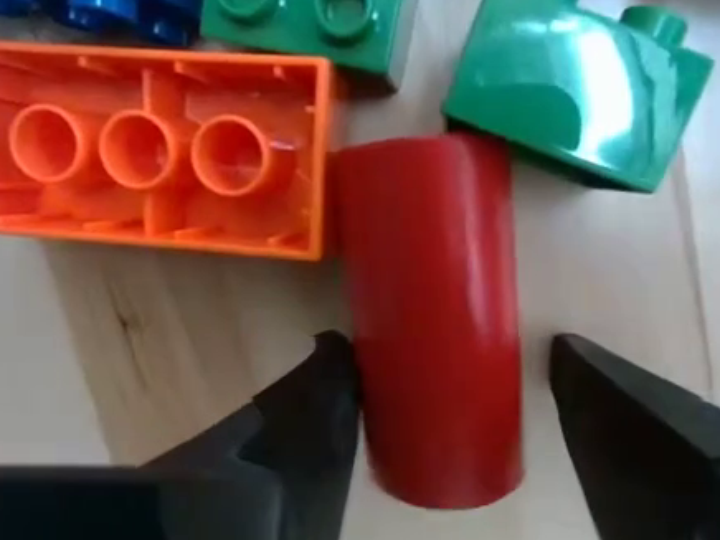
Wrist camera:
What is the distance between the camera and pixel (549,240)?
(A) 102 millimeters
(B) 149 millimeters
A
What's the depth of the red cylinder-shaped block at (430,317) in this frame?
(A) 82 millimeters
(B) 38 millimeters
A
Check which of the upturned orange brick at (136,146) and pixel (256,298) is farther from the camera.
(A) pixel (256,298)
(B) the upturned orange brick at (136,146)
A
distance from camera to pixel (464,463)?
(A) 38 millimeters
(B) 57 millimeters
(C) 84 millimeters
(D) 125 millimeters
C
Estimate the distance from the camera to pixel (630,416).
(A) 119 millimeters
(B) 71 millimeters
B
